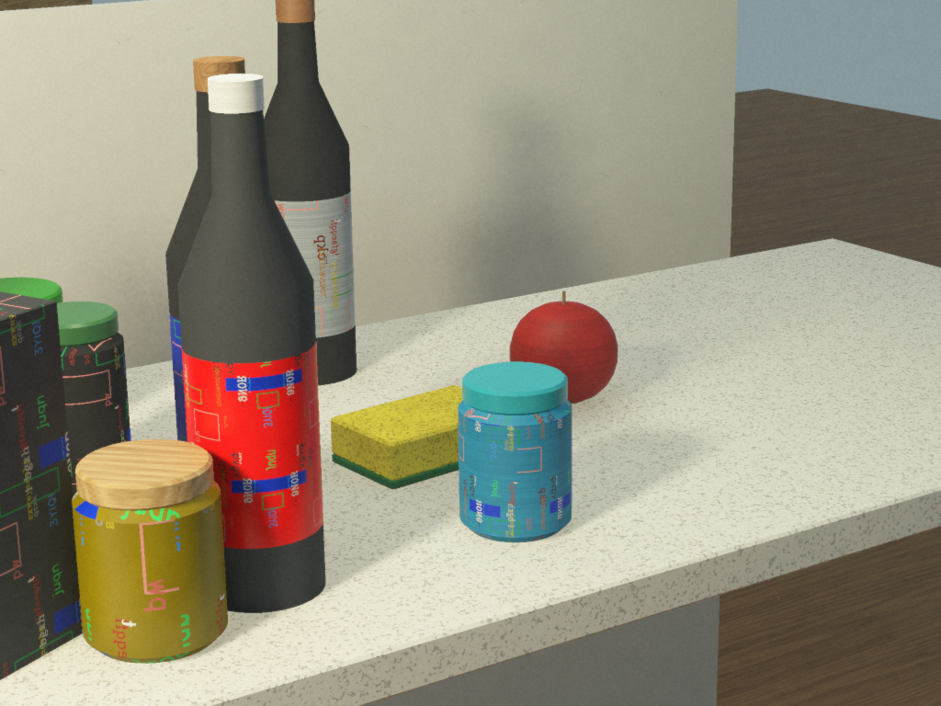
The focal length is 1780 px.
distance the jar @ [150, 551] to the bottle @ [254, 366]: 116mm
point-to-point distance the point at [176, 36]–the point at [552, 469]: 698mm
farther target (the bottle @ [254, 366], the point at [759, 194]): the point at [759, 194]
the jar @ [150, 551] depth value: 936mm
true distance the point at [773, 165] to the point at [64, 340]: 4804mm
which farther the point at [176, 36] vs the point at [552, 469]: the point at [176, 36]
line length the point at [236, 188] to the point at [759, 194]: 4501mm
